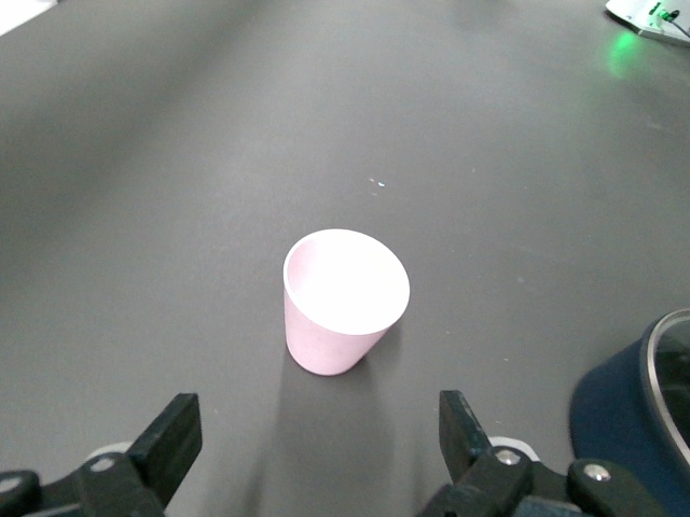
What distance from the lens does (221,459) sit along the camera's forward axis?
0.248 meters

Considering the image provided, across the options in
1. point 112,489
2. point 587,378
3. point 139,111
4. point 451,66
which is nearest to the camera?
point 112,489

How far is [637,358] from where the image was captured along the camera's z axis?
278mm

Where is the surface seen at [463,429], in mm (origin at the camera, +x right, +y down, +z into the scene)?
(34, 49, 123)

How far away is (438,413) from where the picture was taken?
11.64 inches

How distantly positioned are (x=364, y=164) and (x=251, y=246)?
168 mm

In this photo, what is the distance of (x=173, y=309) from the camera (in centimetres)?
29.9

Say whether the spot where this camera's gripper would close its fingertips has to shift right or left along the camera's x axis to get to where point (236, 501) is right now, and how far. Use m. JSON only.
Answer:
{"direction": "left", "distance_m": 0.053}

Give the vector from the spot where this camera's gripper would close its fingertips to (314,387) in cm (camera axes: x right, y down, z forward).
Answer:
(-1.3, 2.4, 12.4)

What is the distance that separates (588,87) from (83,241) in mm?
795

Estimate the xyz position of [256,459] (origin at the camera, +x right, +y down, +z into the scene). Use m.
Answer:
(-0.056, 0.119, 0.252)

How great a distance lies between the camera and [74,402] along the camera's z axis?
0.249m

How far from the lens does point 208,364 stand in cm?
28.1

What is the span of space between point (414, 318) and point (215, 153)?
0.249m

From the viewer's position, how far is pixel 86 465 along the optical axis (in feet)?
0.343

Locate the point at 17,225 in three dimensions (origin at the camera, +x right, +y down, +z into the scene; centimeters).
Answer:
(-25.0, -2.8, 31.3)

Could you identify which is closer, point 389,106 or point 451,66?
point 389,106

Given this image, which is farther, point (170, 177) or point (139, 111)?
point (139, 111)

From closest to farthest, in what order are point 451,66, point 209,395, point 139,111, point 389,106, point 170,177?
point 209,395 < point 170,177 < point 139,111 < point 389,106 < point 451,66

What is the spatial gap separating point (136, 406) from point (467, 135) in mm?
471

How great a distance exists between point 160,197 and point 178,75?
0.652ft

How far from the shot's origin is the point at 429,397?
0.988ft

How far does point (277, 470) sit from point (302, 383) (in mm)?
57

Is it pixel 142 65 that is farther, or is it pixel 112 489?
pixel 142 65

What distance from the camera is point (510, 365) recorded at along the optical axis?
334 mm

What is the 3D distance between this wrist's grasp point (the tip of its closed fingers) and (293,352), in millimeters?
124

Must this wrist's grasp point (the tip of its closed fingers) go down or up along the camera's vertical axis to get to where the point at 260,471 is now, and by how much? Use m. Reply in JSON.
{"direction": "down", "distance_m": 0.063}
